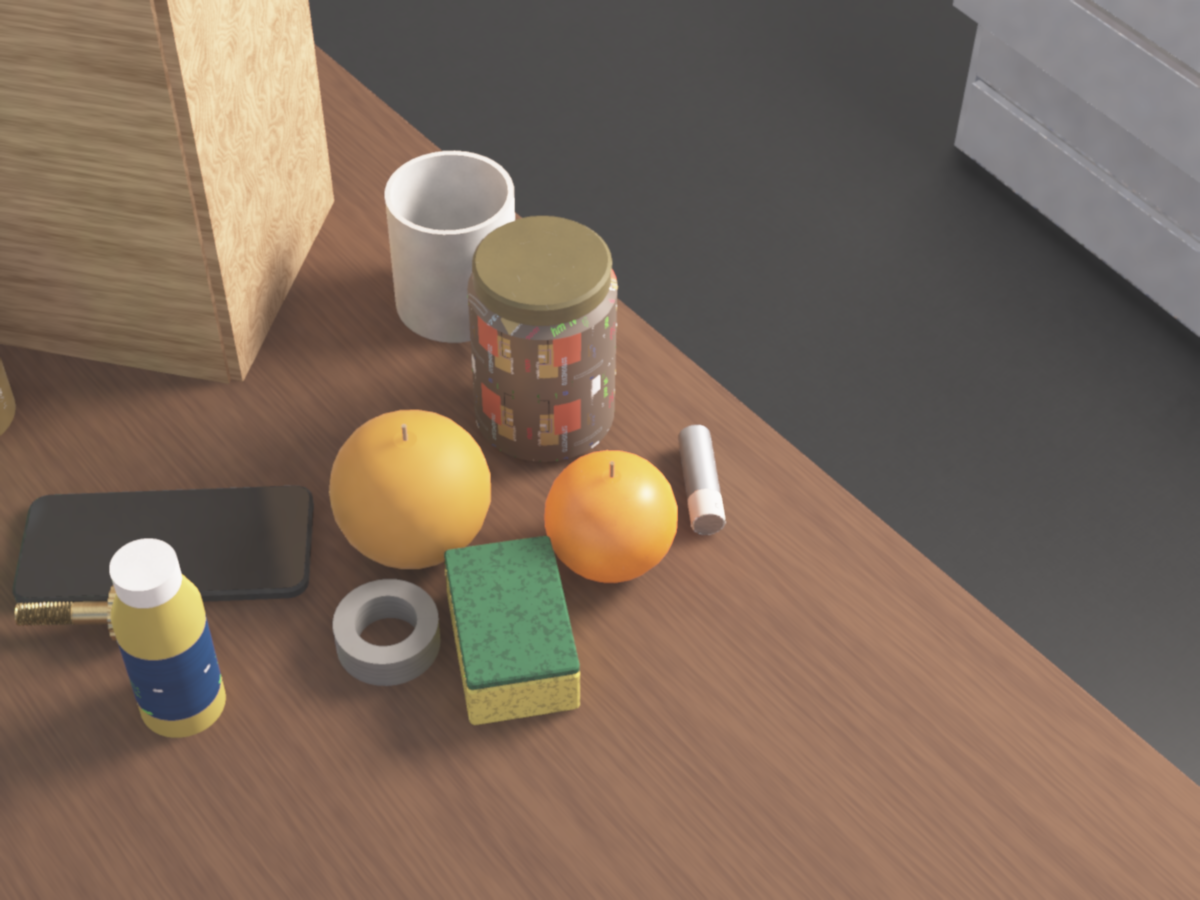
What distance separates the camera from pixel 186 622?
2.723 ft

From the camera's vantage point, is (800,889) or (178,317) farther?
(178,317)

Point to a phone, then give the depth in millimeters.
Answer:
[196, 523], 964 millimeters

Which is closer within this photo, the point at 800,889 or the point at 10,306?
the point at 800,889

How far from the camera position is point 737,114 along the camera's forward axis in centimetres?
225.9

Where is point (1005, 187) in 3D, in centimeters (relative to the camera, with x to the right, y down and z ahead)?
(49.0, -31.7, 216.9)

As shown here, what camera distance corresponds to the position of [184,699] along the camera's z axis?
86.1cm

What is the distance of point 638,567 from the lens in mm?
920

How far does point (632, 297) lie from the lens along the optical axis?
2032mm

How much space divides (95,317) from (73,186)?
0.099 m

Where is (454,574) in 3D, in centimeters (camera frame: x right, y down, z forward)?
(-7.4, 6.3, 90.6)

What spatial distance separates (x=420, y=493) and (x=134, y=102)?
9.58 inches

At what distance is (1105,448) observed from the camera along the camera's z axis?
6.184 ft

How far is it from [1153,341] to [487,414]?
1214mm

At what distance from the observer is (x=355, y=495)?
0.907 m

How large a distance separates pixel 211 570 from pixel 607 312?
0.815 ft

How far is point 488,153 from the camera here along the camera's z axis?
7.226ft

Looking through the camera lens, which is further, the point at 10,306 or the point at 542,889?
the point at 10,306
